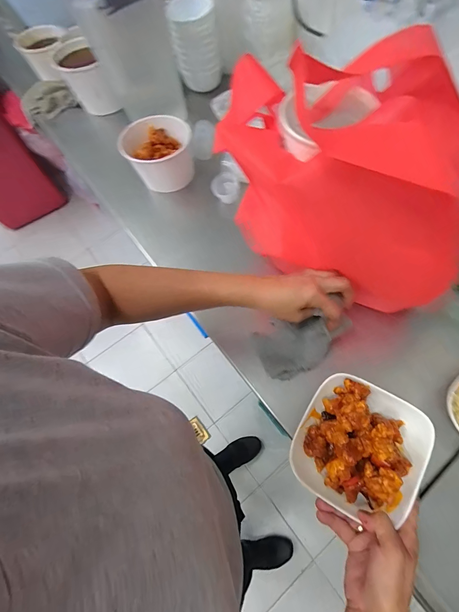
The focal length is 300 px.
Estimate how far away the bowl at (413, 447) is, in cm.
36.1
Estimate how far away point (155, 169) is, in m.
0.586
